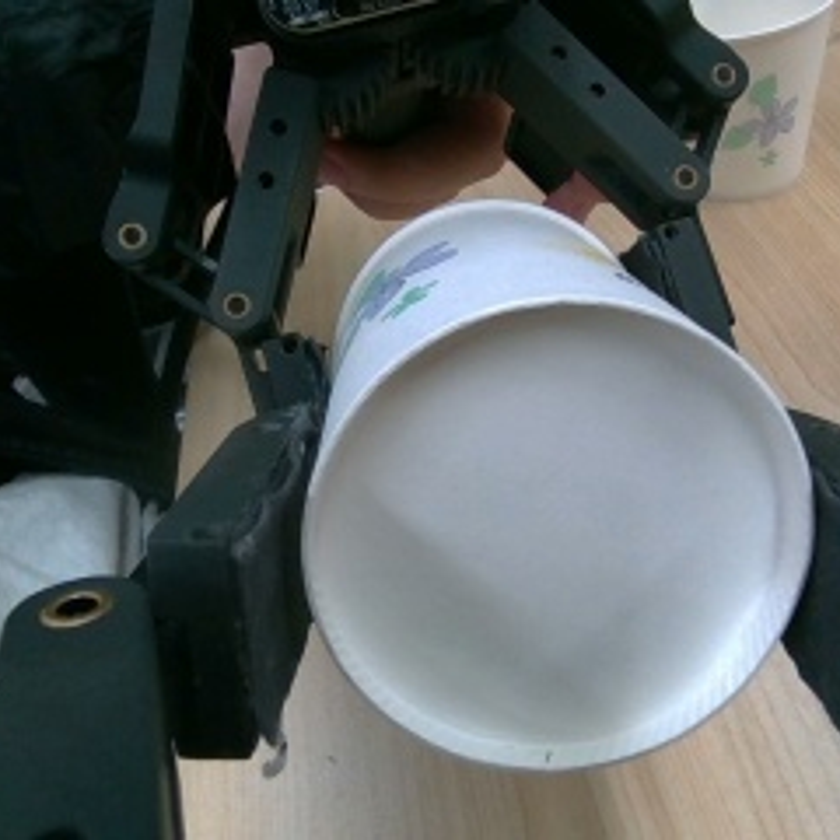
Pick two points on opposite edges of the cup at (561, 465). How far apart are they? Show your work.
Real size ≈ 5.0 cm
Edges: (370, 698), (683, 317)
Apparent size = √((683 - 370)² + (698 - 317)²) = 493 px
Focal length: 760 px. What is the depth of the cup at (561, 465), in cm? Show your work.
Depth = focal length × real size / apparent size = 760 × 5.0 / 493 = 7.7 cm
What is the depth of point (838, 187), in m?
0.338
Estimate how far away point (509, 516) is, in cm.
7.8
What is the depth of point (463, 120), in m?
0.191
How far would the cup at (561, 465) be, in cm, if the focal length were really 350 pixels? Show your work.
Depth = focal length × real size / apparent size = 350 × 5.0 / 493 = 3.5 cm
